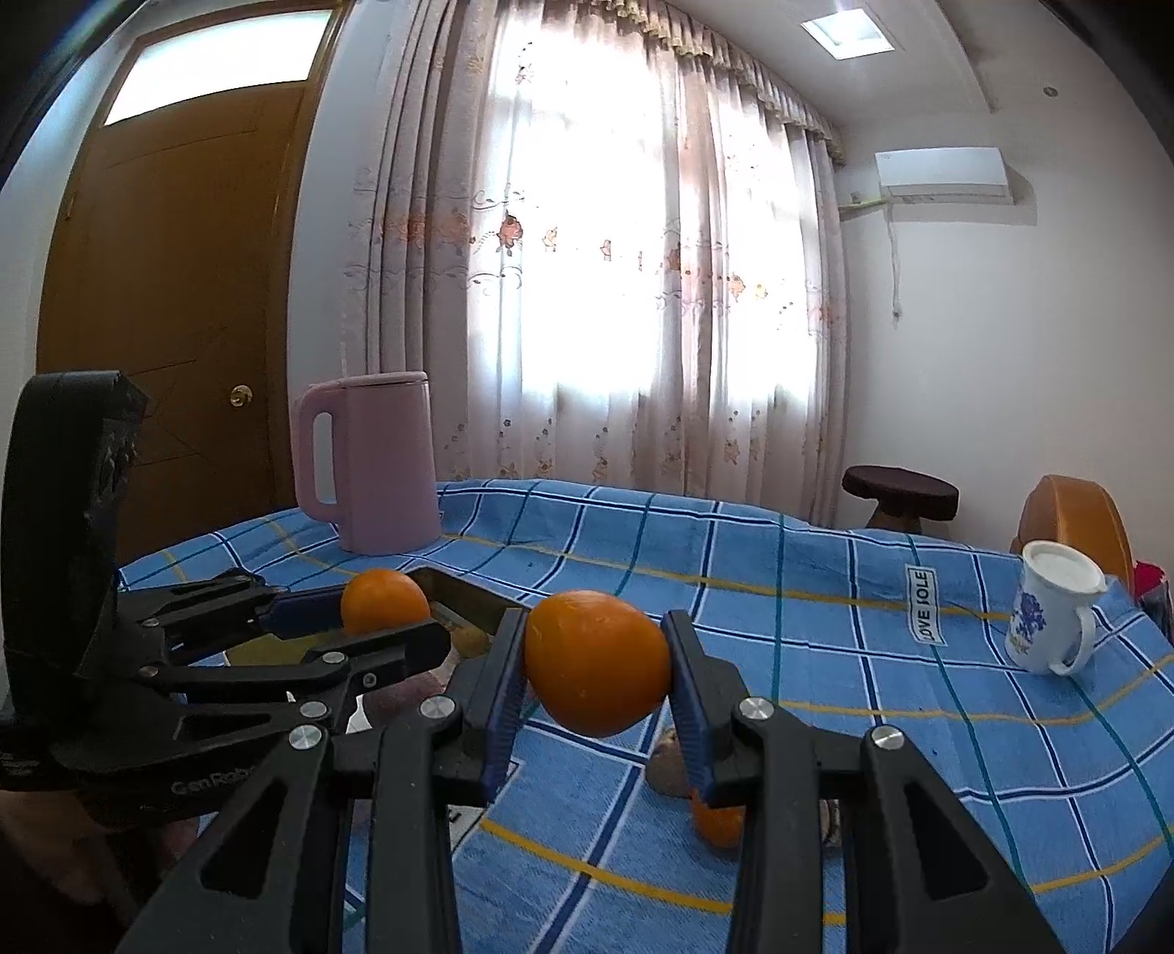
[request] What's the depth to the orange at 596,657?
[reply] ~0.094 metres
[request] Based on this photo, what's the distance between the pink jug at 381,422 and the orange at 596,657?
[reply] ~0.467 metres
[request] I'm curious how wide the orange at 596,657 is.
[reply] ~0.033 metres
